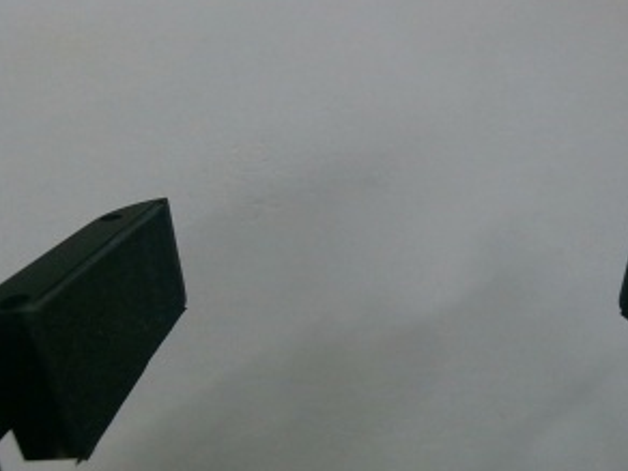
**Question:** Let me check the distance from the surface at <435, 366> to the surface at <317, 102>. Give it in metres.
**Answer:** I get 0.110 m.

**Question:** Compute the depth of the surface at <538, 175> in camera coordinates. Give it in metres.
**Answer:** 0.161 m or so.

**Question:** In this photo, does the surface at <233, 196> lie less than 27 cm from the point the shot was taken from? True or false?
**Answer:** True.

